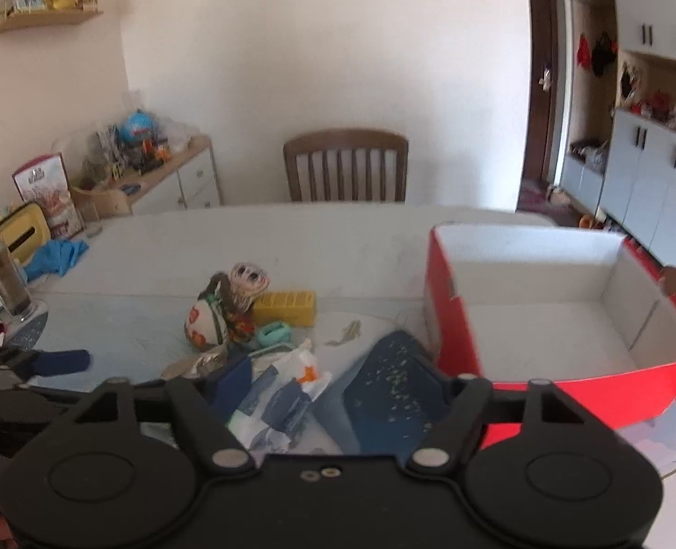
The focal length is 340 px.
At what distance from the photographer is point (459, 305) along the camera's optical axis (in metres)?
0.253

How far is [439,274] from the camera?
12.80 inches

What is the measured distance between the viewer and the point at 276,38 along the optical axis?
1025mm

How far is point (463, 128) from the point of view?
3.914 feet

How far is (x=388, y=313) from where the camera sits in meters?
0.415

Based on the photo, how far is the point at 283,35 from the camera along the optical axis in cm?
101.8

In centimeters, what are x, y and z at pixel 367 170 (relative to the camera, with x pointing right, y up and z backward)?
(11.4, 39.8, -125.9)

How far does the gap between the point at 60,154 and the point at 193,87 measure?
719 millimetres

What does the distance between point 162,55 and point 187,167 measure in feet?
1.797

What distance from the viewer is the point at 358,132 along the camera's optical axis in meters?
1.161

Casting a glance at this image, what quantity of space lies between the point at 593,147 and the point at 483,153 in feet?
6.538

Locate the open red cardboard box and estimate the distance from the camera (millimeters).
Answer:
(458,335), 248 millimeters

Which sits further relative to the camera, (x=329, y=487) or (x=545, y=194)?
(x=545, y=194)

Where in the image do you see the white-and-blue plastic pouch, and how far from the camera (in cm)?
(280, 403), 26.4 cm

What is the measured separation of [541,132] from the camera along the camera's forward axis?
2.552 metres

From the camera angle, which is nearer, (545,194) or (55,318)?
(55,318)

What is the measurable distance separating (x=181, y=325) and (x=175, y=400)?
37.9 cm

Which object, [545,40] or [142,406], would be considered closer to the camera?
[142,406]

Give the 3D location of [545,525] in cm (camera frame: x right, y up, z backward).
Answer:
(3.2, -3.8, -3.3)
